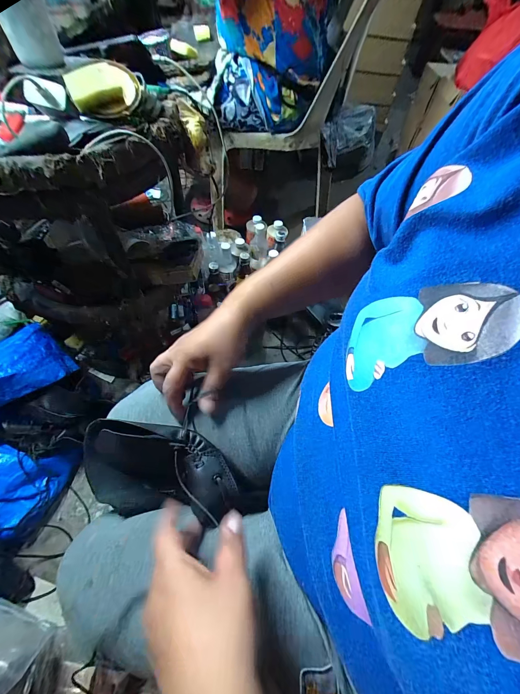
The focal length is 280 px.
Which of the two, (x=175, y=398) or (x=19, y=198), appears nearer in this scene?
(x=175, y=398)

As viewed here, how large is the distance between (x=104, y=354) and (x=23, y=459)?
283 mm

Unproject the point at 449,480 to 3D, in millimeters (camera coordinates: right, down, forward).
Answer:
(74, 52, 110)

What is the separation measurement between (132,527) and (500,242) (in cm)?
36.6

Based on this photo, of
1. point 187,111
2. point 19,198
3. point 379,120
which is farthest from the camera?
point 379,120

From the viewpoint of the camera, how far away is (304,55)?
2.338 feet

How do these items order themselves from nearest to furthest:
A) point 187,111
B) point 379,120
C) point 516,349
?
point 516,349, point 187,111, point 379,120

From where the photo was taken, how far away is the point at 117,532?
27.9 centimetres

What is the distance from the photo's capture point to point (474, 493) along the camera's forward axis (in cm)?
10.4

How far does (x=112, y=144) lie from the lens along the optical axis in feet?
1.25

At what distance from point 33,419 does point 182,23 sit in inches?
51.24

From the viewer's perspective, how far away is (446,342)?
0.13 meters

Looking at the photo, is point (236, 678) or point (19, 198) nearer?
point (236, 678)

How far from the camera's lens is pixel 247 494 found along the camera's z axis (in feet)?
1.03

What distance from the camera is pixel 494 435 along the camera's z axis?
0.367 feet

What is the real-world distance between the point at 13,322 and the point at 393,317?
935 millimetres

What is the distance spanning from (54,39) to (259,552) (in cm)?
74.5

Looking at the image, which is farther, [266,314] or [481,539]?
[266,314]

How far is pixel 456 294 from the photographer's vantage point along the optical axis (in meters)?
0.14

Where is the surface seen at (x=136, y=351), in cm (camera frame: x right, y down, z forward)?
(-34.1, 1.4, 78.2)

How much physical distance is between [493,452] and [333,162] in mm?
1064

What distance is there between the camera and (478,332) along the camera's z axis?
0.13 m

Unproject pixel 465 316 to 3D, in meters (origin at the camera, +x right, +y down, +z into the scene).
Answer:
(0.097, -0.014, 0.134)
